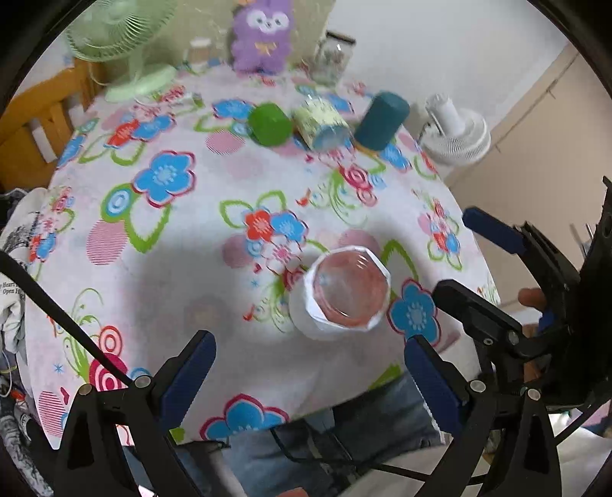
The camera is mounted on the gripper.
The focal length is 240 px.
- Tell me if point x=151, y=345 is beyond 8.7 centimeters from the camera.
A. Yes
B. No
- A.
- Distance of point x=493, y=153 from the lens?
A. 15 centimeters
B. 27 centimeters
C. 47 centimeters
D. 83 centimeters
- D.
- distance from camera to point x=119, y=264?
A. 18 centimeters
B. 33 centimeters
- A.
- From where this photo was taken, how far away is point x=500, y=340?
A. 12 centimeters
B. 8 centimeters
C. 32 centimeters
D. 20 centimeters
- B.
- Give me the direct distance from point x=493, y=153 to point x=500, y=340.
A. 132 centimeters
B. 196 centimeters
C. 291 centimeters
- A.
